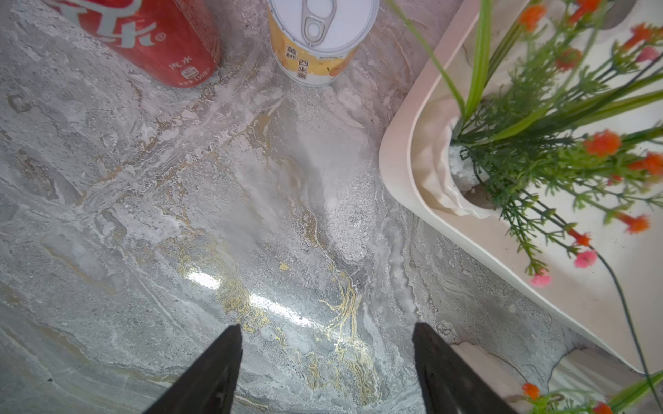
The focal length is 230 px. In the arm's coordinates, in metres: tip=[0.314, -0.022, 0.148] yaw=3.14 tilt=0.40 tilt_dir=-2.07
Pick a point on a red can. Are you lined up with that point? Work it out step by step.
Red can: at (162, 33)
Going straight down, the gripper lands at: (301, 242)
Offset right in the picture ≈ -0.076 m
Offset up in the picture ≈ 0.131 m
Picture right, in the arm's axes = (cos(yaw), sin(yaw)) = (cos(3.14), sin(3.14)) = (-1.000, 0.002)
Picture up, in the arm's axes = (-sin(yaw), cos(yaw)) = (-0.002, -1.000)
Move = offset right × picture right + offset up × picture up = -0.076 × (-1.000, 0.002) + 0.131 × (-0.002, -1.000) = (0.076, -0.131) m
New position = tip + move = (0.314, -0.022) + (0.076, -0.131) = (0.390, -0.153) m
Length of the move = √(0.076² + (-0.131)²) = 0.151 m
Lined up (within 0.02 m)? 0.151 ≥ 0.02, so no
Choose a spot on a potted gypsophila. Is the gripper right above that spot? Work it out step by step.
Potted gypsophila: at (528, 151)
Going straight down, the gripper lands at: (301, 242)
Offset right in the picture ≈ 0.108 m
Offset up in the picture ≈ 0.071 m
Picture right, in the arm's axes = (cos(yaw), sin(yaw)) = (cos(3.14), sin(3.14)) = (-1.000, 0.002)
Picture up, in the arm's axes = (-sin(yaw), cos(yaw)) = (-0.002, -1.000)
Move = offset right × picture right + offset up × picture up = 0.108 × (-1.000, 0.002) + 0.071 × (-0.002, -1.000) = (-0.108, -0.071) m
New position = tip + move = (0.314, -0.022) + (-0.108, -0.071) = (0.206, -0.093) m
Length of the move = √((-0.108)² + (-0.071)²) = 0.129 m
Lined up (within 0.02 m)? 0.129 ≥ 0.02, so no
